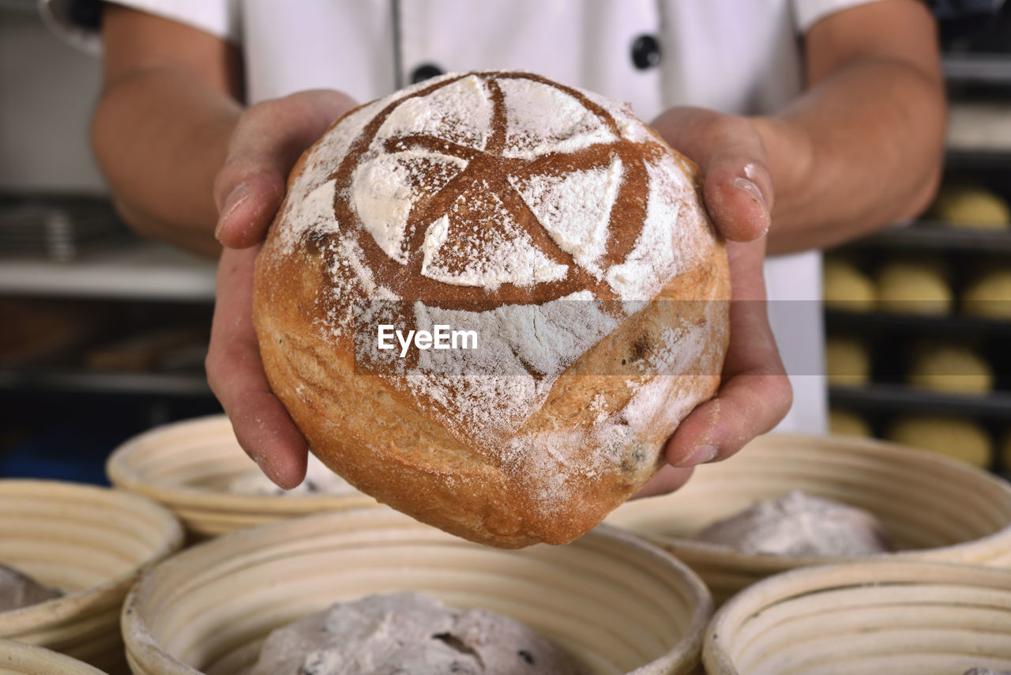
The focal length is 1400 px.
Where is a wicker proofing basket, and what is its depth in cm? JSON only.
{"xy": [206, 477], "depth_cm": 85.5}
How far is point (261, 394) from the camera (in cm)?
60.4
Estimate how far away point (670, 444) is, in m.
0.584
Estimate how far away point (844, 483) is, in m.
0.850
